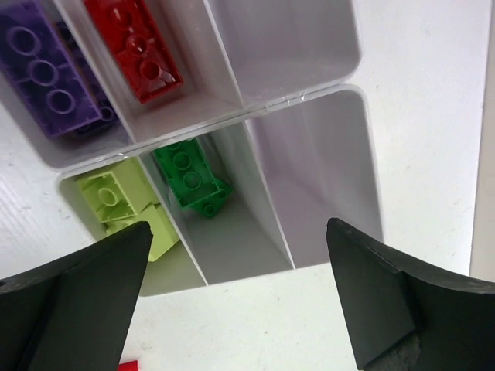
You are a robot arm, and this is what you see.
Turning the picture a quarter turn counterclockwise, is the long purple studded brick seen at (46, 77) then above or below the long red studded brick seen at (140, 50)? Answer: below
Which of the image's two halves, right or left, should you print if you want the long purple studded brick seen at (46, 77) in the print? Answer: left
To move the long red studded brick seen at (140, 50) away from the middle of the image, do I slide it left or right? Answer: left
